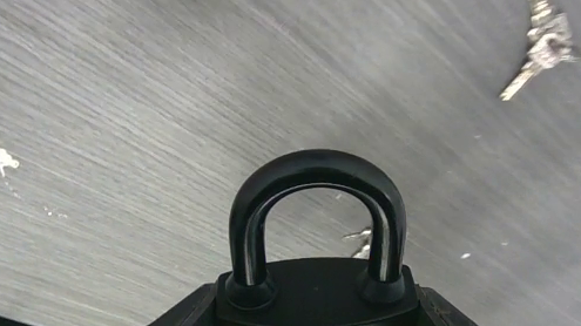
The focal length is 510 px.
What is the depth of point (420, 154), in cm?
28.6
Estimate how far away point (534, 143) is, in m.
0.301
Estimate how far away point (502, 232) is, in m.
0.347
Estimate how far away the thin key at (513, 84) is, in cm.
26.0
